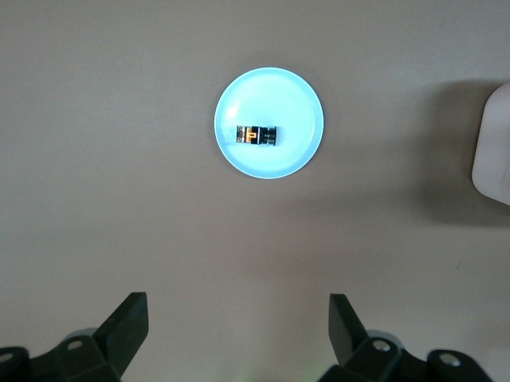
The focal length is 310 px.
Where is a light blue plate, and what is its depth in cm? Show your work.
Location: (266, 97)
Opposite edges: (268, 68), (268, 178)
Size in pixels = 178 - 68 = 110 px
Real size ≈ 18.6 cm
Distance = focal length × real size / size in pixels = 310 × 18.6 / 110 = 52.4 cm
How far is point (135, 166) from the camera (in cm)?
56.4
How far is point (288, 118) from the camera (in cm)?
53.4
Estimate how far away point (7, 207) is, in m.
0.586
